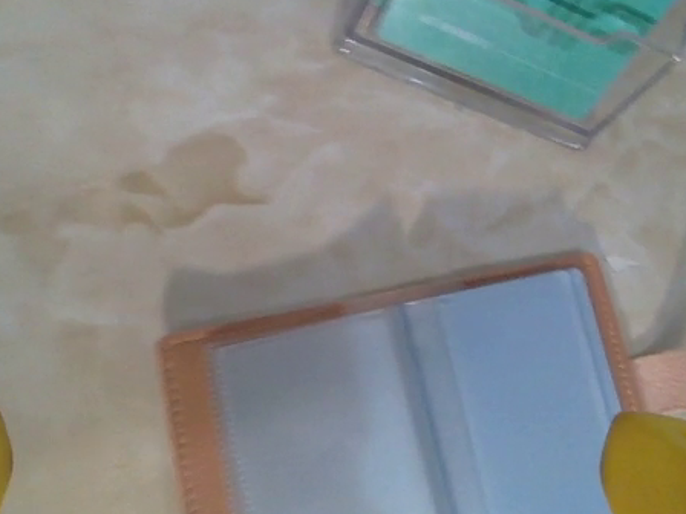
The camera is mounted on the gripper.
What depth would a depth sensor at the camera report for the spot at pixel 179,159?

184 mm.

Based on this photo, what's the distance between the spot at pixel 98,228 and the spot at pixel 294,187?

62 mm.

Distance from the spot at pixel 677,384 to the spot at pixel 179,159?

196 mm.

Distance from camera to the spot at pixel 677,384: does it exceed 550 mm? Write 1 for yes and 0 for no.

0

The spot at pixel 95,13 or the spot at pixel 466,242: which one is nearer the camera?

The spot at pixel 95,13.

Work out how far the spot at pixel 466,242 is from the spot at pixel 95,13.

145 mm.

